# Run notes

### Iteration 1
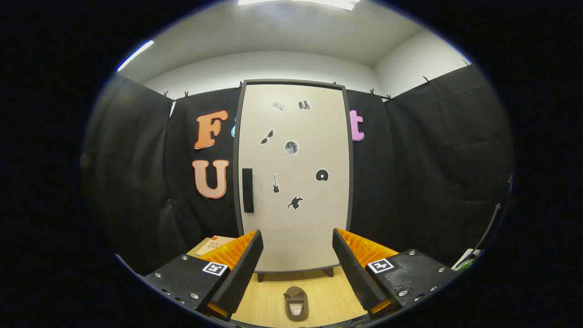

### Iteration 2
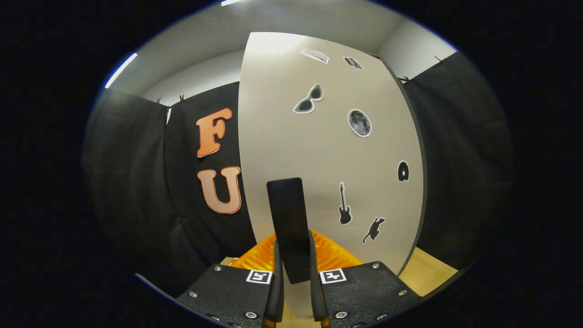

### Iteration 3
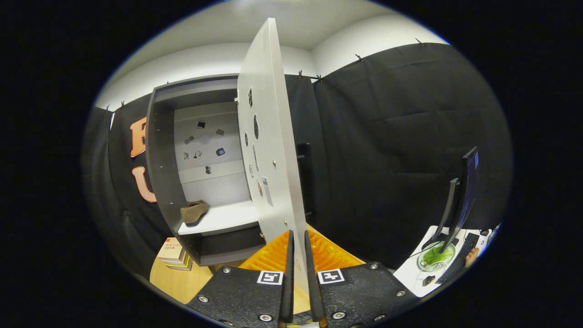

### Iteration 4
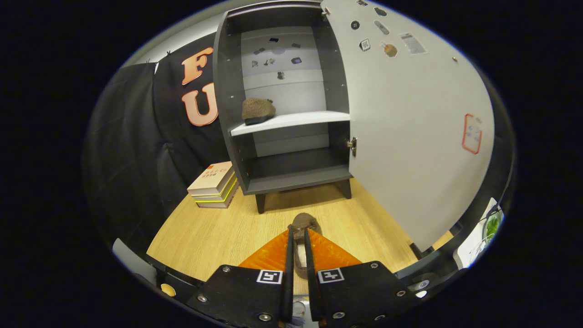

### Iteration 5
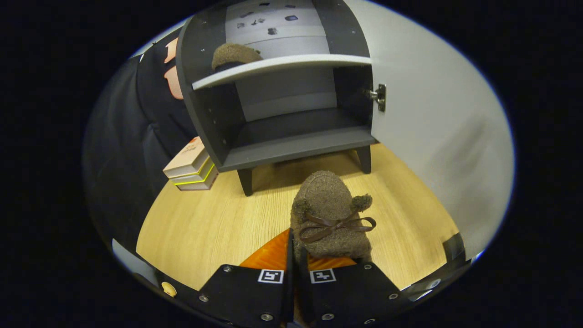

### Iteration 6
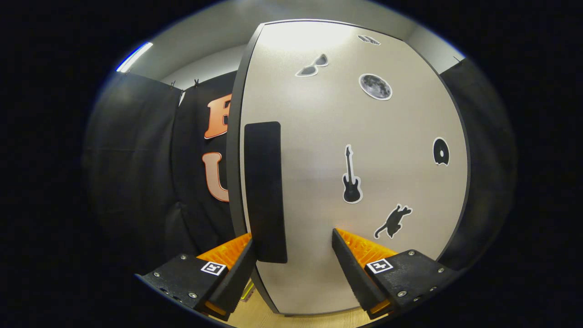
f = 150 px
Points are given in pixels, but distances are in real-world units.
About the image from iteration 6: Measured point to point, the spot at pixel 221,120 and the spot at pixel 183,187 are 22.6 inches apart.
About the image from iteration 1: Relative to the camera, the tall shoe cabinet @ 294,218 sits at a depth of 17.2 inches.
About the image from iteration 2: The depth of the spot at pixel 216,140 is 30.8 inches.
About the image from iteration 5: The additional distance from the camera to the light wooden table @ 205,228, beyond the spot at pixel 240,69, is 4.6 inches.
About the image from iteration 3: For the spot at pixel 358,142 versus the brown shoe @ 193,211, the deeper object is the spot at pixel 358,142.
